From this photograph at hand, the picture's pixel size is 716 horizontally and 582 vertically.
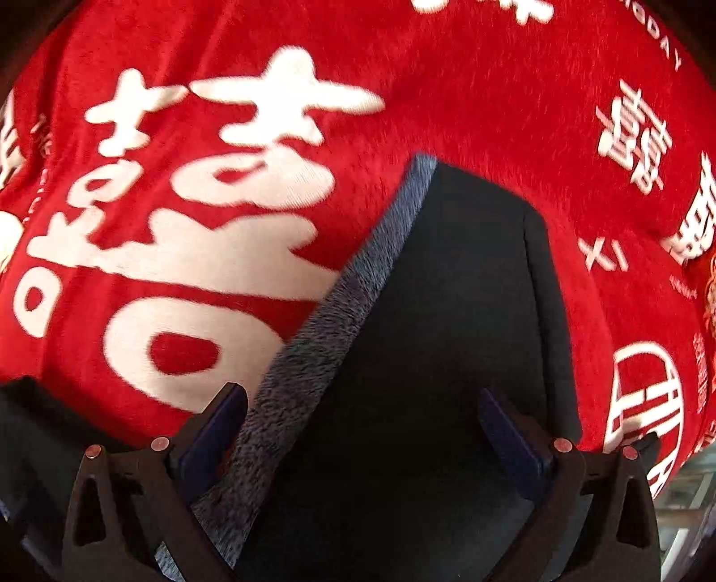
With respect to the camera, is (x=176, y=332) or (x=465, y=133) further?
(x=465, y=133)

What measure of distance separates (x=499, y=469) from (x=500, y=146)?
232 mm

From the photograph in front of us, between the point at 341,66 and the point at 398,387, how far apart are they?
0.683ft

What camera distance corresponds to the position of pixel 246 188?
15.3 centimetres

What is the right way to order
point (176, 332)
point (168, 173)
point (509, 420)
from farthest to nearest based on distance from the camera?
point (168, 173), point (176, 332), point (509, 420)

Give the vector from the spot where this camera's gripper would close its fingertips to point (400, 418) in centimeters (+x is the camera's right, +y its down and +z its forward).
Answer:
(1.6, 1.3, -1.8)

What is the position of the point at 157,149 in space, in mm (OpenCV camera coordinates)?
(-171, -131, 159)

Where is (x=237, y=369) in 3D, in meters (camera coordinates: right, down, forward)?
(-0.054, 0.028, 0.111)

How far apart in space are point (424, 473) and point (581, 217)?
0.308 meters

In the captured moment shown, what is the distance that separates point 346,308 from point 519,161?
20.6 centimetres

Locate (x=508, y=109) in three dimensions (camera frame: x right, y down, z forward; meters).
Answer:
(0.118, -0.155, 0.157)

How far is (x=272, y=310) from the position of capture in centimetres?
12.6

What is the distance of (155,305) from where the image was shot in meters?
0.115

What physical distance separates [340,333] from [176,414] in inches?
3.43

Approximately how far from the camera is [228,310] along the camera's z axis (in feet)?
0.397

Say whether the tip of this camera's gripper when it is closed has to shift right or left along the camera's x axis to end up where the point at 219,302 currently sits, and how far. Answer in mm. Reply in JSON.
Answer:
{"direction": "left", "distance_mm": 69}

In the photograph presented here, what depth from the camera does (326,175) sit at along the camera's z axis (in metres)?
0.166

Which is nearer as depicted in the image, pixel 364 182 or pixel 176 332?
pixel 176 332

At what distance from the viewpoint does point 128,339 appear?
0.344ft

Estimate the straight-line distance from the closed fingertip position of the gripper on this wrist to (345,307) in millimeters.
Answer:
36

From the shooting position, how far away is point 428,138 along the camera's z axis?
182 mm

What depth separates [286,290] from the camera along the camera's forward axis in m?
0.131

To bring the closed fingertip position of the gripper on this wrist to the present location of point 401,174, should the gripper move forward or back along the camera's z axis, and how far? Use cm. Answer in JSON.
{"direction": "forward", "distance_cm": 5.1}

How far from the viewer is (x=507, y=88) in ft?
0.467

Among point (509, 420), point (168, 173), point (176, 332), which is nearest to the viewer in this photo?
point (509, 420)

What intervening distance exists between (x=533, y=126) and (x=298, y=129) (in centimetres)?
19.4

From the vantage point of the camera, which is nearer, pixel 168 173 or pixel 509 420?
pixel 509 420
